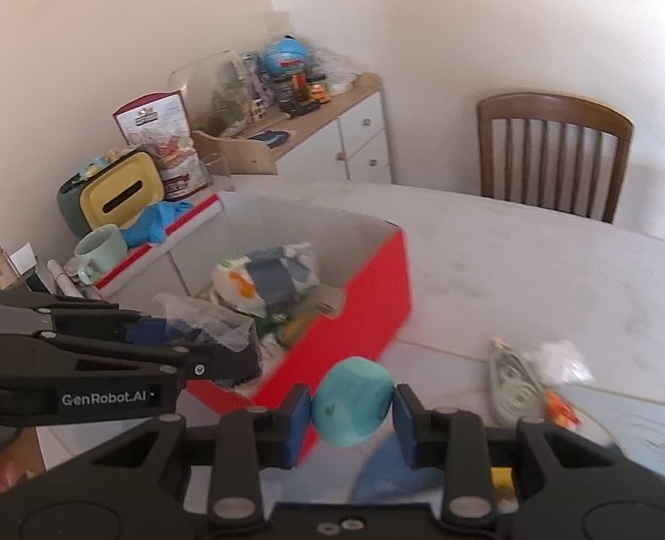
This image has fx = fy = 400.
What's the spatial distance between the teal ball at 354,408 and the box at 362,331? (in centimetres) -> Best guess: 21.3 cm.
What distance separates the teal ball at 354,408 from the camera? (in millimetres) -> It's 130 mm away.
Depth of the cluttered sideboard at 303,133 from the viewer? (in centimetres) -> Roughly 90.6 cm.
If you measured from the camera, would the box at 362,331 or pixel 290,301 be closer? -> The box at 362,331 is closer.
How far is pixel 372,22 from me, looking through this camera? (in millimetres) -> Depth: 1067 mm.
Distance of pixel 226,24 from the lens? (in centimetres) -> It's 101.8 cm away.
